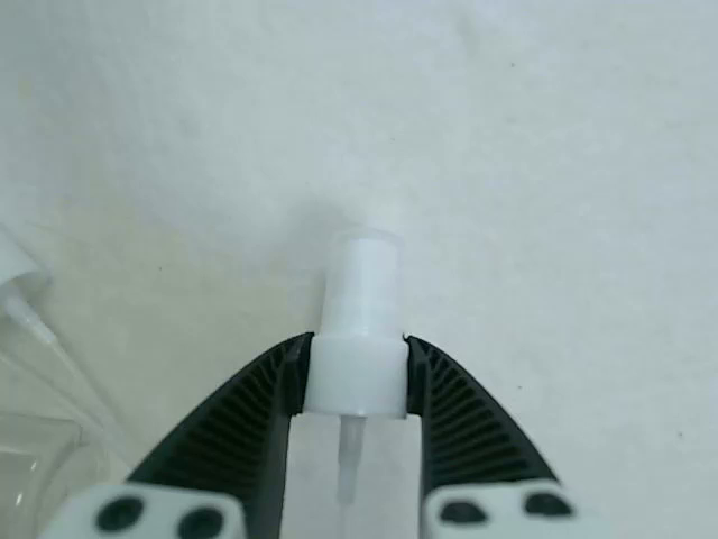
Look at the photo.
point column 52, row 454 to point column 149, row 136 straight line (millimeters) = 105
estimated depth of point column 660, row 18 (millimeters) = 145
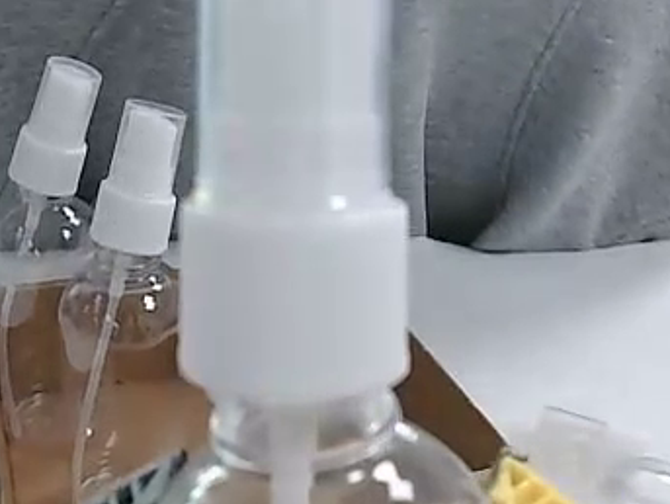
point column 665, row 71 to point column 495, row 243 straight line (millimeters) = 134
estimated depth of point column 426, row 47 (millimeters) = 490
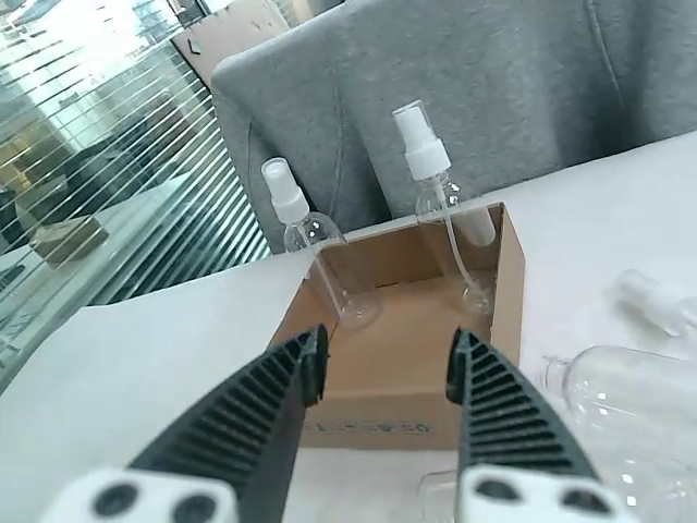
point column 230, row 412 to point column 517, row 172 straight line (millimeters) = 437
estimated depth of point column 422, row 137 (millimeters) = 294
